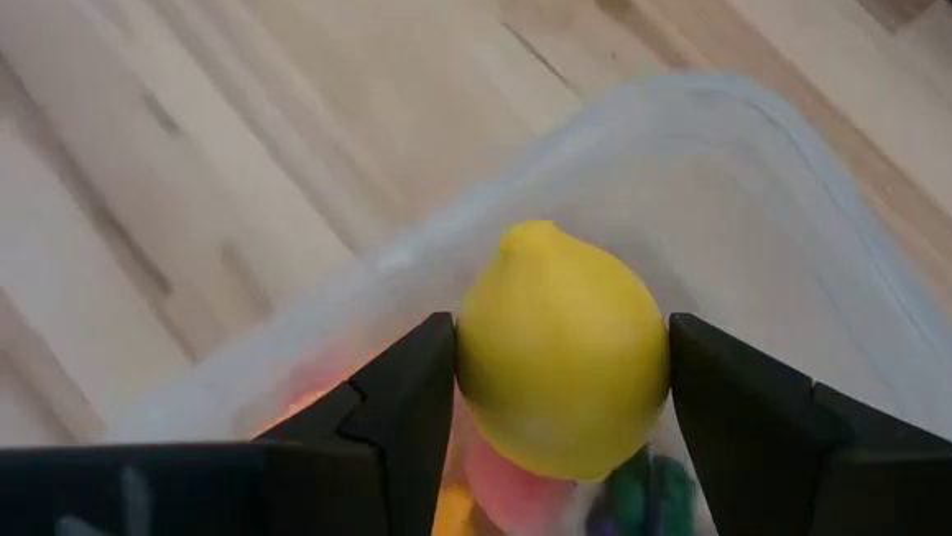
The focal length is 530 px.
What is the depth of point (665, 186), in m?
0.16
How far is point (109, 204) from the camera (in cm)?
19.3
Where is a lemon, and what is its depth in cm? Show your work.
Location: (561, 323)
Endpoints: (506, 458), (614, 258)
Span in the image = sqrt((614 - 506)**2 + (458 - 258)**2) = 227 px
True span ~ 4.3 cm
Distance = focal length * true span / span in the image = 530 * 4.3 / 227 = 10.0 cm
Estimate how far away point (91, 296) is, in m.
0.19
